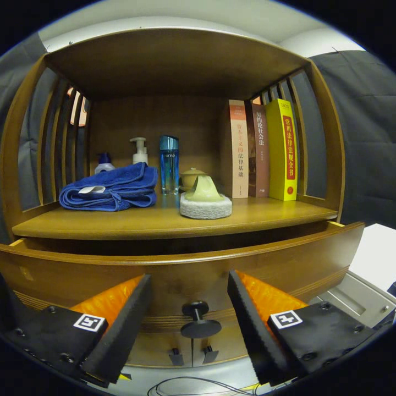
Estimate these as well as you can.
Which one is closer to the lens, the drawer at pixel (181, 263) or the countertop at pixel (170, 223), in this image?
the drawer
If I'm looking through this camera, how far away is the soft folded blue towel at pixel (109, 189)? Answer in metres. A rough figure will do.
~0.27 metres
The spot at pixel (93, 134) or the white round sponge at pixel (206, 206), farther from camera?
the spot at pixel (93, 134)
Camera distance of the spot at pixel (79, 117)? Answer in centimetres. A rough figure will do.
~39 centimetres
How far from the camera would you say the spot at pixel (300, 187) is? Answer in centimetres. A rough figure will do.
~37 centimetres
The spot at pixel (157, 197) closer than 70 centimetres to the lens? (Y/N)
Y
